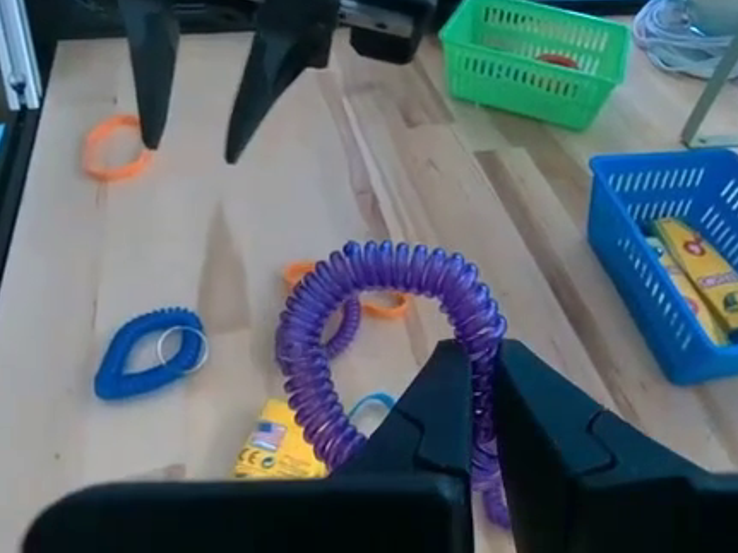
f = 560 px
The green basket at (502, 31): how wide? Measure in cm. Format: JSON
Answer: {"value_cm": 14.7}
Any idea how far the purple coil at (403, 267) is from the blue coil at (119, 384)? Measure in cm. Format: JSON
Answer: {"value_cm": 22.7}
Can you tell how far the blue coil at (119, 384) is from the camera? Measure in cm. Format: JSON
Answer: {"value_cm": 27.1}
Distance of the green basket at (502, 31) from the lens? Measure in cm. Format: JSON
Answer: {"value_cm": 53.6}
